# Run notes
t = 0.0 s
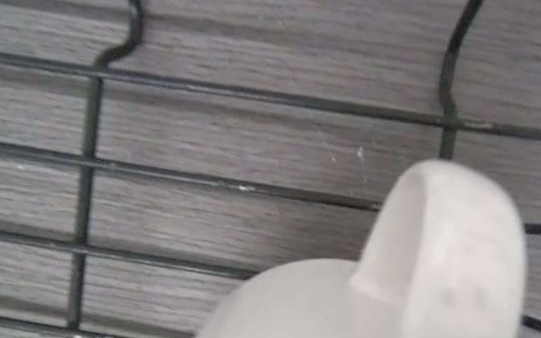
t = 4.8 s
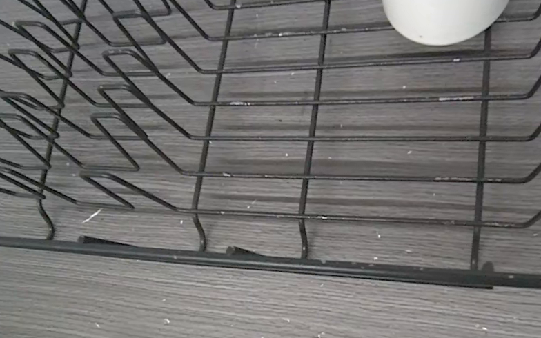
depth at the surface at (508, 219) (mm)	272
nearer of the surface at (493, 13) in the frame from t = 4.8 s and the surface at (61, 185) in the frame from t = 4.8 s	surface at (493, 13) in the frame from t = 4.8 s
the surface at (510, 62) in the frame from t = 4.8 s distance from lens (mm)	311
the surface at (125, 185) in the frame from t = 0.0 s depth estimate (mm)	174
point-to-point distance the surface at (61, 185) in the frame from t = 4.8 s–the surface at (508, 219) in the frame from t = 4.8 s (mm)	356
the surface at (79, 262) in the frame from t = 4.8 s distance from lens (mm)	385
